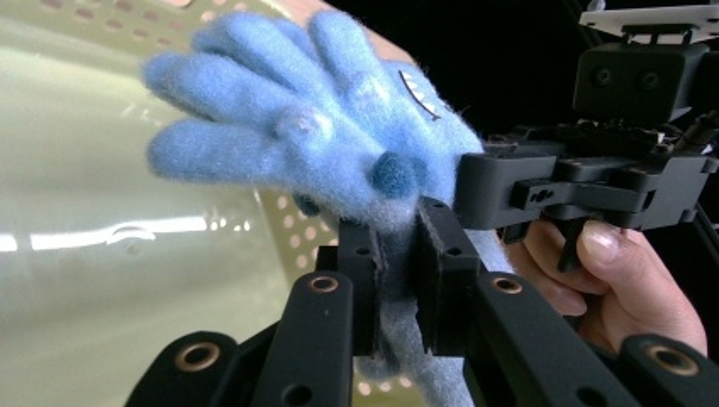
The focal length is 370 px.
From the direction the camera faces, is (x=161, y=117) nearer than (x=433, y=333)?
No

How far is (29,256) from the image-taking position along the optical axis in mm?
165

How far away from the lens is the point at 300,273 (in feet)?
0.846

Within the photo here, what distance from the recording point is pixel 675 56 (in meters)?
0.152

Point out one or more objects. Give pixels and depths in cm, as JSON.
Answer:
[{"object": "glove", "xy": [323, 144], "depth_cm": 8.5}]

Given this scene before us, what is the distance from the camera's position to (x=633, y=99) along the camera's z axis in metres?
0.167

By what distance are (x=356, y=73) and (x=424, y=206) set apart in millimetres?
39

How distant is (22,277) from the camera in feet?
0.527

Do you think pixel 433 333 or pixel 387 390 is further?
pixel 387 390

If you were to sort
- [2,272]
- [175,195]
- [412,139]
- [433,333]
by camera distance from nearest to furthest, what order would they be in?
[433,333] < [412,139] < [2,272] < [175,195]

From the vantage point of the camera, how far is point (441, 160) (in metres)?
0.103

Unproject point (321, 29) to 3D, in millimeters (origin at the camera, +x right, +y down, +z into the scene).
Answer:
(-10, -47, 99)

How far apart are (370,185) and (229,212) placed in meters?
0.192

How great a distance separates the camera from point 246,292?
0.241 m

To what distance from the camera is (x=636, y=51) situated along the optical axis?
0.533 ft

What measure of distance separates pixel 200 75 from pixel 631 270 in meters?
0.174

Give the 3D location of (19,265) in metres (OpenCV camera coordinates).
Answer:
(-0.150, 0.027, 0.161)

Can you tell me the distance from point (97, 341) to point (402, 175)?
173mm
